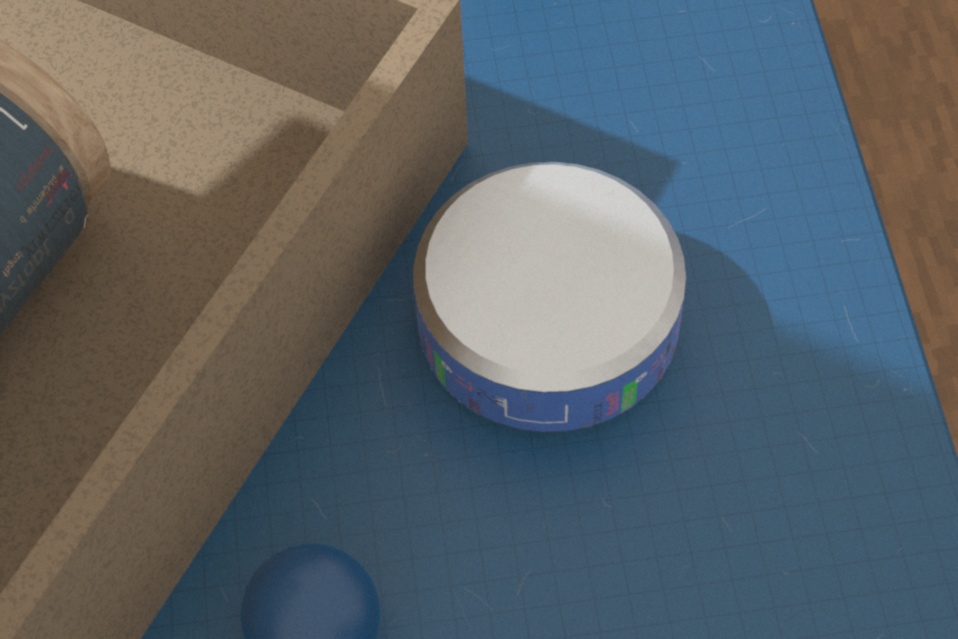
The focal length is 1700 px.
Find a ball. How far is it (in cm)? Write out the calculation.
Position in the image: (310, 596)
Opposite edges: (245, 591), (376, 591)
Apparent size = 376 − 245 = 131 px
True size ≈ 3.7 cm
Depth = focal length × true size ÷ apparent size = 1700 × 3.7 ÷ 131 = 48.0 cm
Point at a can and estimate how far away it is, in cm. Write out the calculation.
Position in the image: (548, 296)
Opposite edges: (550, 162), (550, 432)
Apparent size = 432 − 162 = 270 px
True size ≈ 8.7 cm
Depth = focal length × true size ÷ apparent size = 1700 × 8.7 ÷ 270 = 54.8 cm
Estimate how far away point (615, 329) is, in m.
0.514
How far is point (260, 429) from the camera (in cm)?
52.5
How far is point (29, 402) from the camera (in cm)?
54.3
